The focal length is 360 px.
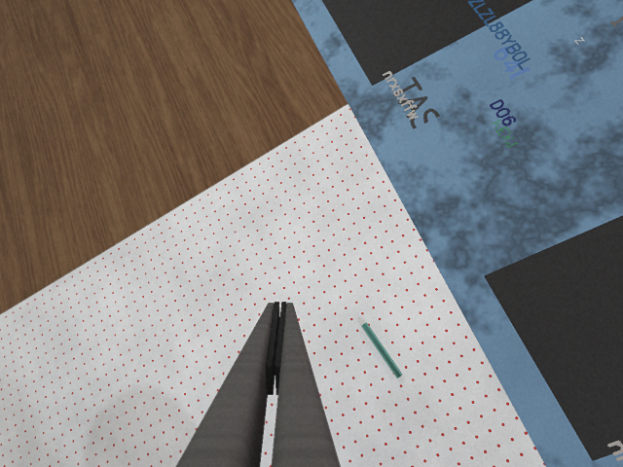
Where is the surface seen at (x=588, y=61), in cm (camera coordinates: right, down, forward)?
(18.9, -11.8, 25.3)

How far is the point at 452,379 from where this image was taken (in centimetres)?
22.6

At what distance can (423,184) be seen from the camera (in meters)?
0.260

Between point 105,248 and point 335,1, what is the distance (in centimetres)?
103.6

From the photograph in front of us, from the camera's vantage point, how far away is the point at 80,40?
1.352 meters

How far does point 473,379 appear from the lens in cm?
22.4

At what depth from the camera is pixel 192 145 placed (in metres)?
1.103

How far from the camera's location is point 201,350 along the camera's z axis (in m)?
0.271

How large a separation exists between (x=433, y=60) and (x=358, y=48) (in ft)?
0.203

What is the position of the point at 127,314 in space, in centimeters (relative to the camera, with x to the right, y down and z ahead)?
(-15.1, 6.6, 29.5)

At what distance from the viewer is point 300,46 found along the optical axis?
1093 millimetres

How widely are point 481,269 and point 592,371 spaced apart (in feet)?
0.261

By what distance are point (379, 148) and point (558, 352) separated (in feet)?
0.572

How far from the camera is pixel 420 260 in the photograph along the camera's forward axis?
0.248m

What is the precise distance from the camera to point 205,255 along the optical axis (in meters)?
0.290

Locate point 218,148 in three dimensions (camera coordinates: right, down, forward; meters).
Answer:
(-0.278, -0.253, 1.077)
